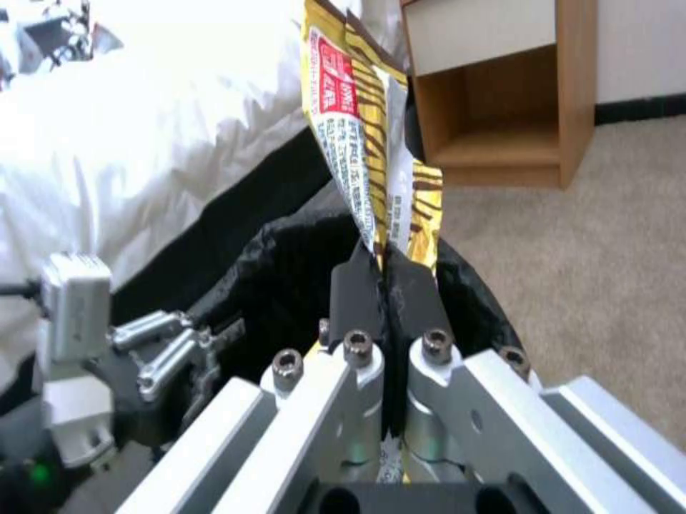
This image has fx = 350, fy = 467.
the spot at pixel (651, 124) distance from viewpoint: 96.2 cm
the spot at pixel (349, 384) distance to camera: 8.3 cm
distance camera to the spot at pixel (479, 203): 99.2 cm
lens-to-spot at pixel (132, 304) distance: 63.3 cm
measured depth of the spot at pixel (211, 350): 26.7 cm
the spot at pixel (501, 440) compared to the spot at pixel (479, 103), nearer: the spot at pixel (501, 440)
